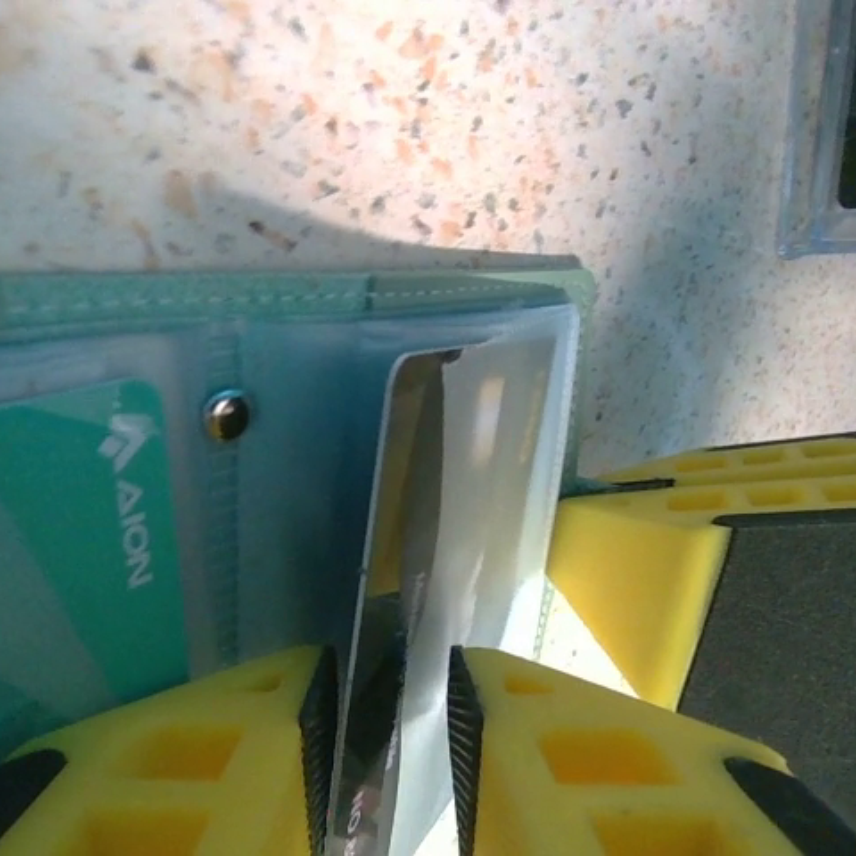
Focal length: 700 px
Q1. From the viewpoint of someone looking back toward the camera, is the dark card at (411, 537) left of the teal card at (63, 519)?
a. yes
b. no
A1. a

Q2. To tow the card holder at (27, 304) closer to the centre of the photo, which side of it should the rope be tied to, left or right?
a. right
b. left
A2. a

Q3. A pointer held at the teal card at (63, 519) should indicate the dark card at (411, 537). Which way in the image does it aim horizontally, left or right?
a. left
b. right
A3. b

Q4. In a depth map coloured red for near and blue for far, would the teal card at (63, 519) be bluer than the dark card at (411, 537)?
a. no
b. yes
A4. a

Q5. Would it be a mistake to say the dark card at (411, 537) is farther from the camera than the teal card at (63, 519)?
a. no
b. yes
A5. a

